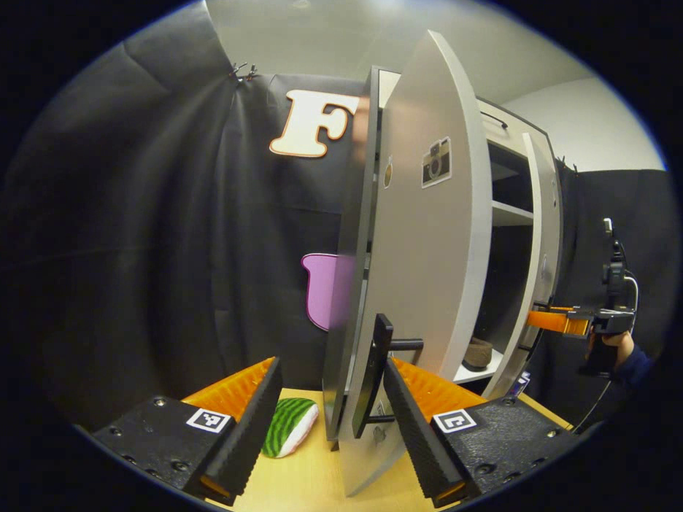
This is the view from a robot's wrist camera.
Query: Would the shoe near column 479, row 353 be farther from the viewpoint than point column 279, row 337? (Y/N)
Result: N
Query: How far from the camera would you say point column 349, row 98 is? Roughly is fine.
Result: 0.60m
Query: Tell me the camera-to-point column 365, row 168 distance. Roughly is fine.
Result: 0.34m
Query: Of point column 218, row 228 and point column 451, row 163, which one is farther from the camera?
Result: point column 218, row 228
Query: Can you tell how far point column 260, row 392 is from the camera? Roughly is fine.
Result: 0.09m
